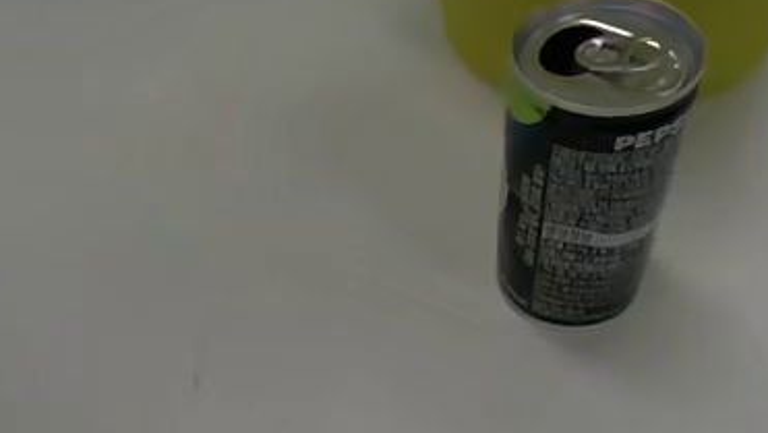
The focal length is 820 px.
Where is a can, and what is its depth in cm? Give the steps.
Position in the image: (595, 110)
Opposite edges: (505, 151), (674, 166)
Span in pixels = √((674 − 505)² + (166 − 151)²) = 170 px
Actual span ≈ 4.7 cm
Distance = focal length × actual span ÷ span in pixels = 820 × 4.7 ÷ 170 = 22.7 cm
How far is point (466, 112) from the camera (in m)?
0.361
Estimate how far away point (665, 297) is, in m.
0.289
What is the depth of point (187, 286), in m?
0.314
